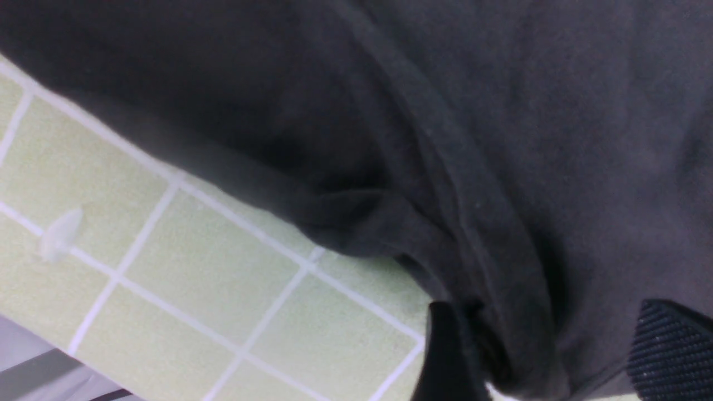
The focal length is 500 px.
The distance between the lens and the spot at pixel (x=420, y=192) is 15.2 cm.
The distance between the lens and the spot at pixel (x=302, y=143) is 14.7 cm.
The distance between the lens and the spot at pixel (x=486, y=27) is 13.9 cm.
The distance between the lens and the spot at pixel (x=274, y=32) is 13.8 cm.
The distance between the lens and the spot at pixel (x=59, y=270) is 16.2 cm.
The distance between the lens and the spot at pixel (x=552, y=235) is 15.4 cm.
